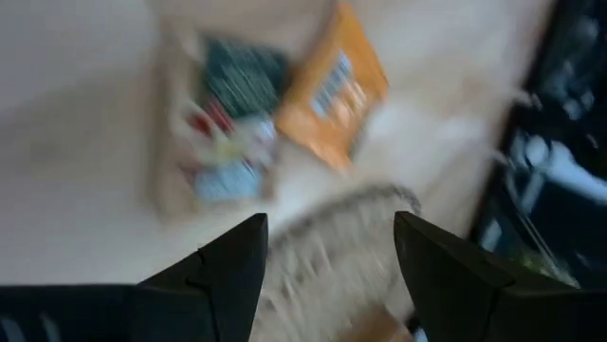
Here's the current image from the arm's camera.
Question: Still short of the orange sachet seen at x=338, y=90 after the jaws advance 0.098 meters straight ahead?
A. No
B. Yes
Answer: A. No

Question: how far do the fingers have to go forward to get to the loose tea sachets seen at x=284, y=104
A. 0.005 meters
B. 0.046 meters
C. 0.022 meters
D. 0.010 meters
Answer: B. 0.046 meters

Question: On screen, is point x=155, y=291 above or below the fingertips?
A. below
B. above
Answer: A. below

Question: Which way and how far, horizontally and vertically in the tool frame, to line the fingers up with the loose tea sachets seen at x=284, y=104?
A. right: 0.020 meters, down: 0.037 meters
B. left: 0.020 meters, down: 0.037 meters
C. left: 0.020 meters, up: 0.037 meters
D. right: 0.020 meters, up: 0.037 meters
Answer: C. left: 0.020 meters, up: 0.037 meters

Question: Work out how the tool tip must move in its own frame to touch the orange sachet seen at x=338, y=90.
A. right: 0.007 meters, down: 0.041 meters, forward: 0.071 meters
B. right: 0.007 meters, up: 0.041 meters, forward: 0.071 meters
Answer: B. right: 0.007 meters, up: 0.041 meters, forward: 0.071 meters

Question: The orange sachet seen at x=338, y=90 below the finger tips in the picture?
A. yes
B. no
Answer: B. no

